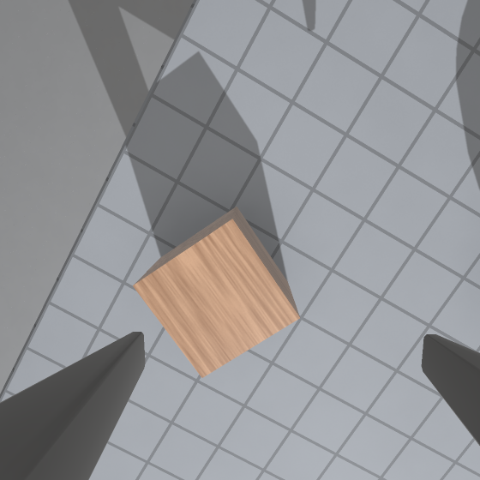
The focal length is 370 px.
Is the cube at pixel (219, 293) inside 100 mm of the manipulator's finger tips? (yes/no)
Yes.
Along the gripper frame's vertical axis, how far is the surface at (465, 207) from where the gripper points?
Up 42 mm.
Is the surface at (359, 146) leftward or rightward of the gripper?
Right.
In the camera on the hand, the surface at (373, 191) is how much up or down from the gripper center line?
Up 51 mm.
